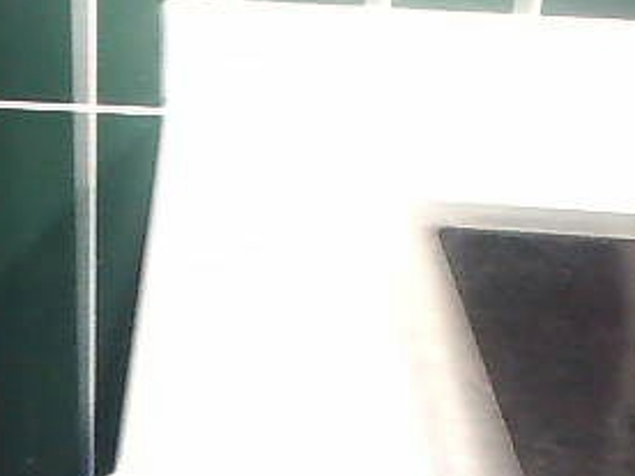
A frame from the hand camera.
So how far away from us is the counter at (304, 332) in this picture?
35.9 cm
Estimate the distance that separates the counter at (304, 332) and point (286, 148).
16.1 cm
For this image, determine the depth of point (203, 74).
53.5 cm
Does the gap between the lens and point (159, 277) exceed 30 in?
no
